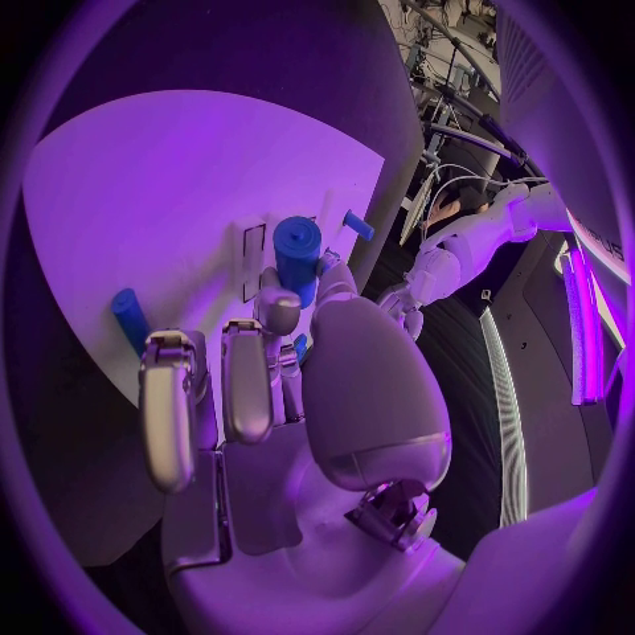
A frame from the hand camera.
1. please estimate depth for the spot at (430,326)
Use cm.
143.4 centimetres
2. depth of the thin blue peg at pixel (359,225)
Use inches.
8.8 inches
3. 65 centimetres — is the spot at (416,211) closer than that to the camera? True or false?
False
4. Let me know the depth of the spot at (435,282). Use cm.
30.0 centimetres
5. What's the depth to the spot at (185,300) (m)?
0.106 metres
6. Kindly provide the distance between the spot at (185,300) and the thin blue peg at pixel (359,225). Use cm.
21.1 centimetres
